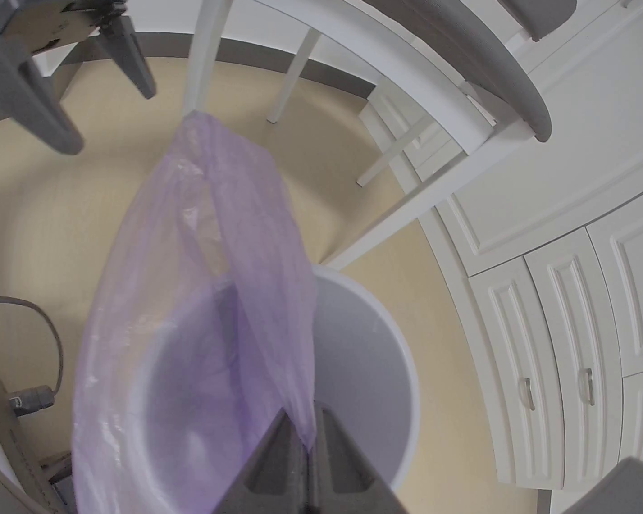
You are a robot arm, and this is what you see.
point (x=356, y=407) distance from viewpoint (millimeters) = 223
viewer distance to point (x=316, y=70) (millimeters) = 877
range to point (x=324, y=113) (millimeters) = 818
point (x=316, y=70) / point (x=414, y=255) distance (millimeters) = 879
